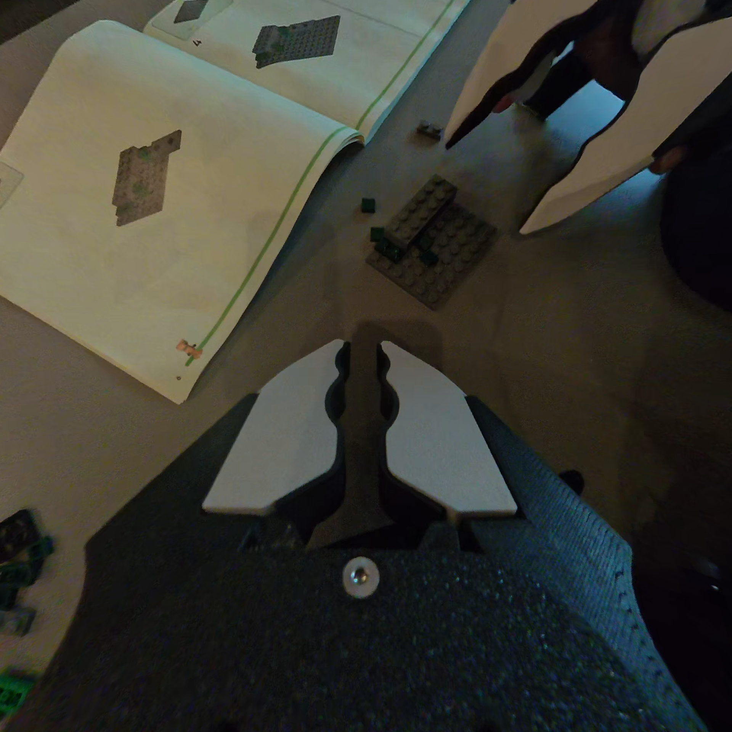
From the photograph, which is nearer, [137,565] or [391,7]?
[137,565]

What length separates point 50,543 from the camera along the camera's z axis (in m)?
0.138

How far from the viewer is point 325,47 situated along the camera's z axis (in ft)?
0.699

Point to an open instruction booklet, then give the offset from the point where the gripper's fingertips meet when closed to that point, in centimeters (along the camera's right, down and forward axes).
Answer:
(158,198), offset (-11.5, -8.5, 2.9)

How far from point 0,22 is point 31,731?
40.4 centimetres

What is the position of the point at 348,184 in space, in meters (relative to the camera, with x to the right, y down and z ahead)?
(-0.011, -0.113, 0.191)

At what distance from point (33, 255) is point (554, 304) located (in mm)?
292

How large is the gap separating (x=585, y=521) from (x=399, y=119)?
9.52 inches

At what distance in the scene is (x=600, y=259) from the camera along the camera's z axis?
7.09 inches

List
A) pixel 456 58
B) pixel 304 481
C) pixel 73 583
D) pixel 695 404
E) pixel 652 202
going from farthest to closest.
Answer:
pixel 456 58 → pixel 652 202 → pixel 695 404 → pixel 73 583 → pixel 304 481

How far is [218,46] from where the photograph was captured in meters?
0.209

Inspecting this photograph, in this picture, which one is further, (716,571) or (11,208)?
(11,208)

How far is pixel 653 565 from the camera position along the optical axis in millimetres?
141

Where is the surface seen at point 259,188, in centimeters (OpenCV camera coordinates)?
(-5.8, -9.8, 16.9)

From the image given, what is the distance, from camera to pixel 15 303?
0.166 metres

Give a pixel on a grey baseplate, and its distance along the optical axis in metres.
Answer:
(447,257), 0.178 metres

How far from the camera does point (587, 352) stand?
16.6cm

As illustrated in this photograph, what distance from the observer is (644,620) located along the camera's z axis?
0.445ft

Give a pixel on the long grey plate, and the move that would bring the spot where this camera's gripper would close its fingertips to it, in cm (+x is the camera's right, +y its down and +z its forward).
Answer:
(422, 212), offset (3.3, -7.7, 2.8)

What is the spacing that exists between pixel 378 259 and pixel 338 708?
0.568ft
